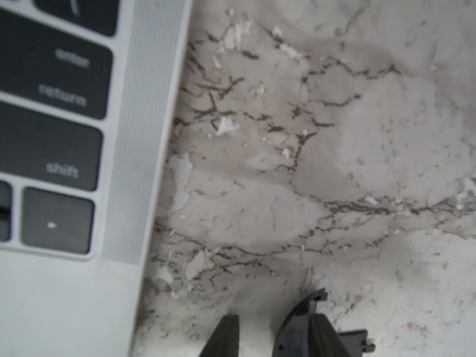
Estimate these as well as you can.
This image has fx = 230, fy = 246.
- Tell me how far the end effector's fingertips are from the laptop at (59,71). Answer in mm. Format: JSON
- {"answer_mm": 104}
